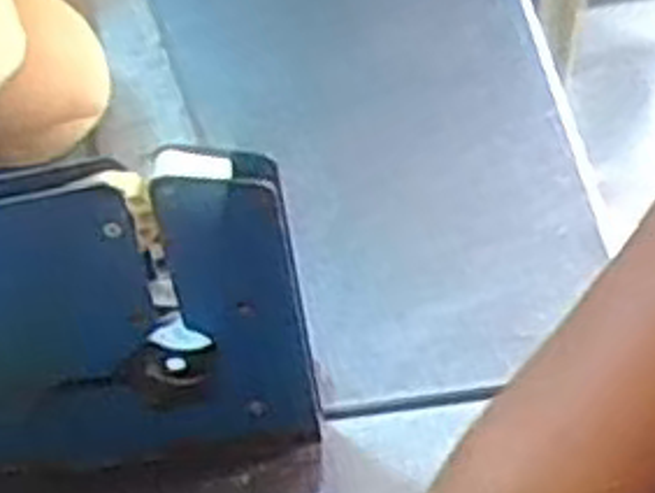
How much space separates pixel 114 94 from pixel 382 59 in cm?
14.6

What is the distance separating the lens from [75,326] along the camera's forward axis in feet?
1.535

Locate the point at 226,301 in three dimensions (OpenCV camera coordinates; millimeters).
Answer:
(-36, 20, 466)

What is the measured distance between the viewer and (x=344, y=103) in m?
0.674

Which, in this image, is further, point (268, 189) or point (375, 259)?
point (375, 259)

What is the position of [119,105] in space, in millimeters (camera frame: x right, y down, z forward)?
(-108, -73, 661)

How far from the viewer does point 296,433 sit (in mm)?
509

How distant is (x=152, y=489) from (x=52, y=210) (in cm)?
13.4

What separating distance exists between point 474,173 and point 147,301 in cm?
21.6

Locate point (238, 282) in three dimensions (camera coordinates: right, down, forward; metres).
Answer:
(-0.032, 0.013, 0.460)

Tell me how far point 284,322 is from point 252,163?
2.82 inches

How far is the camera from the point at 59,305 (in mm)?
461

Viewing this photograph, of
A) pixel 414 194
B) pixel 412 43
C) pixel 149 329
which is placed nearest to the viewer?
pixel 149 329

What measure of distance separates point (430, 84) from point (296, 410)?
23.3 cm

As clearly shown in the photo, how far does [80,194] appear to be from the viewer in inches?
16.78

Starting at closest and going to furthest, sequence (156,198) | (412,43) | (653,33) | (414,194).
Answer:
(156,198) < (414,194) < (412,43) < (653,33)

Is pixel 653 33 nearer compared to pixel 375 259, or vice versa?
pixel 375 259

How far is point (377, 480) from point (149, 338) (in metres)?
0.107

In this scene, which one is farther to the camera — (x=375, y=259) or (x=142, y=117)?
(x=142, y=117)

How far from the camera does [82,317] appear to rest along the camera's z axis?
0.465 m

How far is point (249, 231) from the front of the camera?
44.4cm

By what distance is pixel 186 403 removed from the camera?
0.497m

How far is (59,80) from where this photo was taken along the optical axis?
2.041 ft
